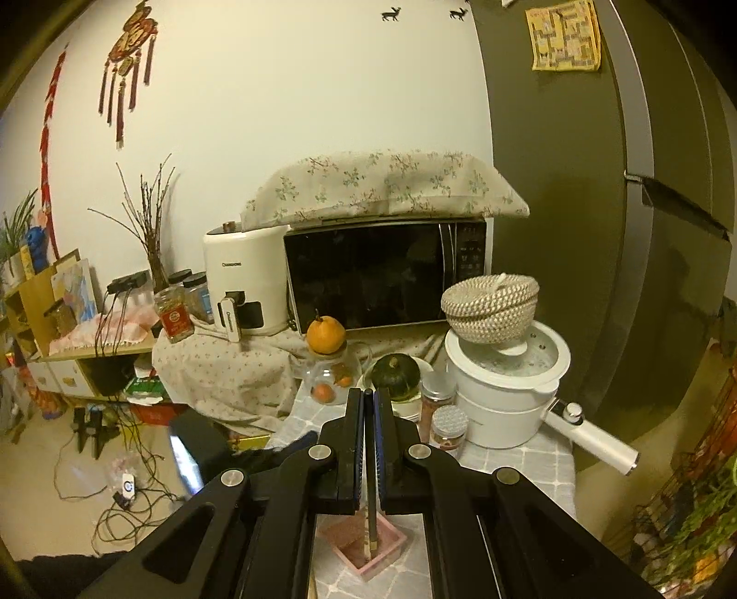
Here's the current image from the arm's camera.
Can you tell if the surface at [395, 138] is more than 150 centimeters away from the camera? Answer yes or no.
no
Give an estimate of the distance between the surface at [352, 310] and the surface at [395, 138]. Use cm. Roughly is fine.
Around 56 centimeters, point to point.
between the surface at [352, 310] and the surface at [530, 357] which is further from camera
The surface at [352, 310], it's more distant.
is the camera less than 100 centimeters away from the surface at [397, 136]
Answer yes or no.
yes
